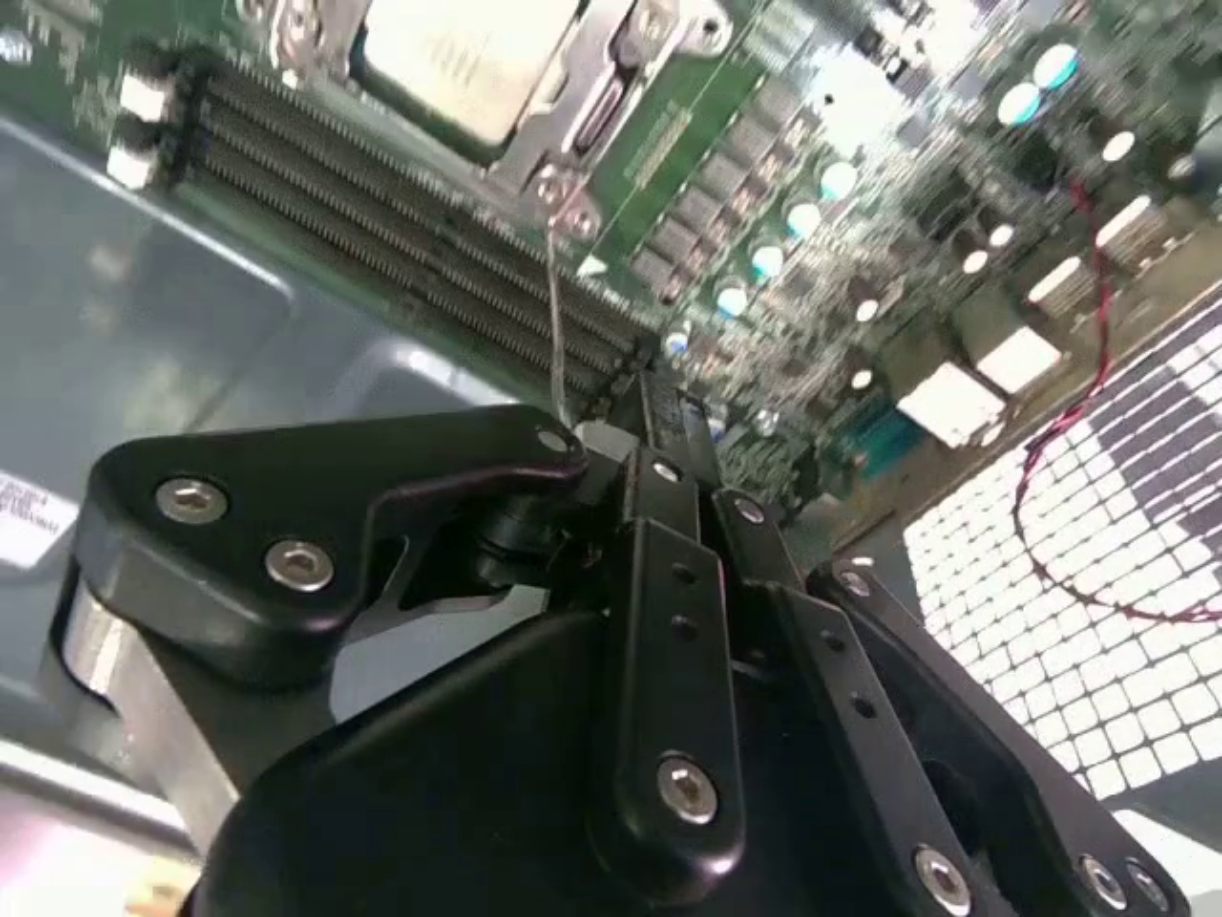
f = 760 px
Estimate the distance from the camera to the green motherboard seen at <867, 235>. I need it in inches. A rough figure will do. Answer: approx. 8 in
